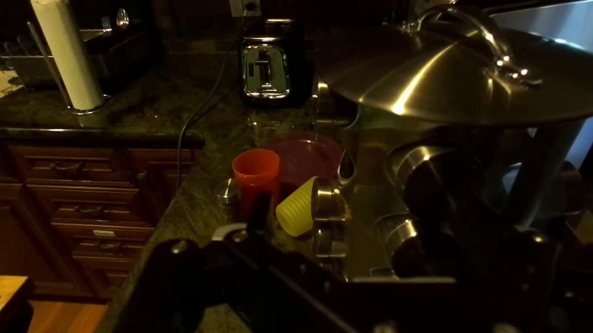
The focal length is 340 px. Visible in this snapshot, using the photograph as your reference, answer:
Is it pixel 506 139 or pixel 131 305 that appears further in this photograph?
pixel 506 139

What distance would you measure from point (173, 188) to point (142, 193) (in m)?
0.106

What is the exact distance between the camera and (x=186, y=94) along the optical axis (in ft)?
3.431

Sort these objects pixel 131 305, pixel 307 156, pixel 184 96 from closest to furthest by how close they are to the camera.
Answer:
pixel 131 305, pixel 307 156, pixel 184 96

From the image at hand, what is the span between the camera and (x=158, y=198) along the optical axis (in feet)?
3.372

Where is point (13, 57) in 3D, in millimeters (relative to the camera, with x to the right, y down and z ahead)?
(-872, -337, 1036)

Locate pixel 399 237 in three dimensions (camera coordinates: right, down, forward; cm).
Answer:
(6.1, 4.3, 20.8)

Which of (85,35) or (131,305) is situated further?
(85,35)

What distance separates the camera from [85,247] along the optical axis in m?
1.206

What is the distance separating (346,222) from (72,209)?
108.6 cm

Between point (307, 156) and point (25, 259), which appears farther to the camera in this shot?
point (25, 259)

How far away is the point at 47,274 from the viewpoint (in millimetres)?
1328

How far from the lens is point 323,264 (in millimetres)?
389

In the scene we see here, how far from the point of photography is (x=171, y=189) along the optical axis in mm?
1001

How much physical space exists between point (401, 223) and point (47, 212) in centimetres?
127.2

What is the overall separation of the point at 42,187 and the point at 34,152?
0.450 feet

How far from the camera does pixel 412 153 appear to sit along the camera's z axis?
18.3 centimetres

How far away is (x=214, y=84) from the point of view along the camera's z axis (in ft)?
3.474

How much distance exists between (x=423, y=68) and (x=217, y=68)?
1134mm

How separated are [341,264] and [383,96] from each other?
0.806 ft

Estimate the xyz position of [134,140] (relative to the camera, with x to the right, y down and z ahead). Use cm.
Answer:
(-43.6, -7.2, 89.6)

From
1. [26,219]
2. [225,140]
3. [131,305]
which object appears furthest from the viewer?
[26,219]

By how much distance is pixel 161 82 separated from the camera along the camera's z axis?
1.139 metres
